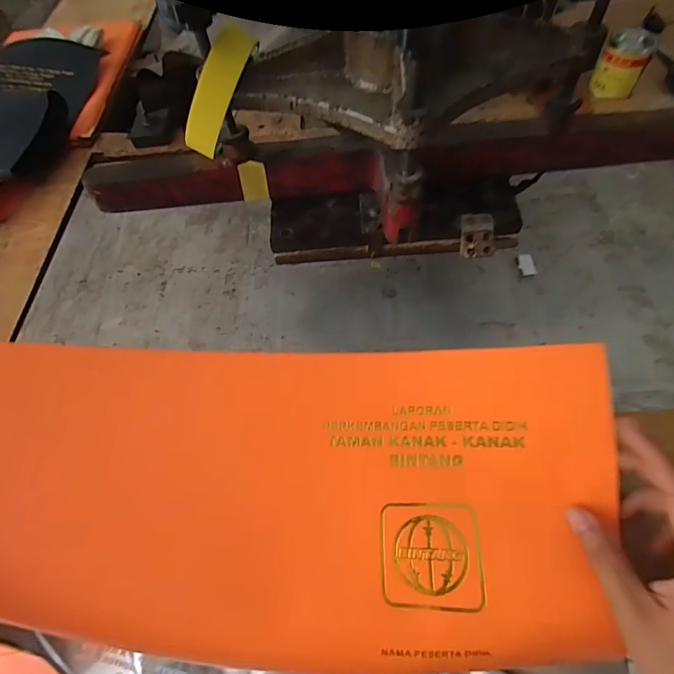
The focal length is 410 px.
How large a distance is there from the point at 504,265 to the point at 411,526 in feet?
0.869

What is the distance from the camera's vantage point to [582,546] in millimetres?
270

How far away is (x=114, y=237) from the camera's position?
47.5cm

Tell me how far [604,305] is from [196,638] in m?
0.500

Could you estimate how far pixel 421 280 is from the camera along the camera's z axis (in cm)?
41.1

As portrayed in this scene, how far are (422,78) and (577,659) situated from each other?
0.360 metres

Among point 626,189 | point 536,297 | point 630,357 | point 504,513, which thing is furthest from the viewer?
point 626,189

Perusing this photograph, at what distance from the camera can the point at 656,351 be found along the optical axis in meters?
0.350

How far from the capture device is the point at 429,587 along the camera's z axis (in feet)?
0.923

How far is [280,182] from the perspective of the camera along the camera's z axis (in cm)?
33.1

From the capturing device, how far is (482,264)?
413 mm

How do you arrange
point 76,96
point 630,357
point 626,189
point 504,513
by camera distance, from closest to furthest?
point 504,513
point 630,357
point 626,189
point 76,96

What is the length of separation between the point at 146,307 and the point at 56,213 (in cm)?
21.8

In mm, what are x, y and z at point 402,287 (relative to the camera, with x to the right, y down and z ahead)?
(65, -50, 408)

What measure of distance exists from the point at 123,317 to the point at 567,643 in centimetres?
45.1

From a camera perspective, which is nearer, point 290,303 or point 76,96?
point 290,303

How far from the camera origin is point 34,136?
0.531 meters

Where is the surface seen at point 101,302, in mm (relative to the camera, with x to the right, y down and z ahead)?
(-246, -36, 427)

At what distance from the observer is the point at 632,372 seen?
1.120 feet

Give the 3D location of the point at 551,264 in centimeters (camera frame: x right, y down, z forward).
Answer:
(21.4, -7.2, 40.6)

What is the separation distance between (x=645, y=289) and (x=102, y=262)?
0.559 metres

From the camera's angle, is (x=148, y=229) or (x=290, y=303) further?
(x=148, y=229)
